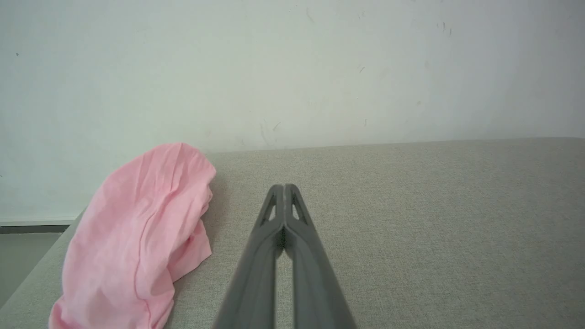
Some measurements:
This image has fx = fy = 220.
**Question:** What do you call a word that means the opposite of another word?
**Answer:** An antonym

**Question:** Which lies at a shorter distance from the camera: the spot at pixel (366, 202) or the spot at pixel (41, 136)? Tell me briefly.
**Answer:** It's the spot at pixel (366, 202).

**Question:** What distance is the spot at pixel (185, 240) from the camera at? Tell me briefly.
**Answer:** 0.223 meters.

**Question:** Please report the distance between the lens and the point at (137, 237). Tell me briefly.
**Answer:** It's 0.209 meters away.

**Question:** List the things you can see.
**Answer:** Pink fabric, grey surface, white wall, gripper fingers

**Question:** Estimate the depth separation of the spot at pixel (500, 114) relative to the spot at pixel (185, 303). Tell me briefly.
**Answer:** 0.359 meters farther.

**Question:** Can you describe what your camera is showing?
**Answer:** A crumpled piece of pink fabric lies on the left of a grey textured surface in front of a scuffed white wall, with dark gripper fingers in the foreground.

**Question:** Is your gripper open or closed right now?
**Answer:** It is closed, with the fingertips touching.

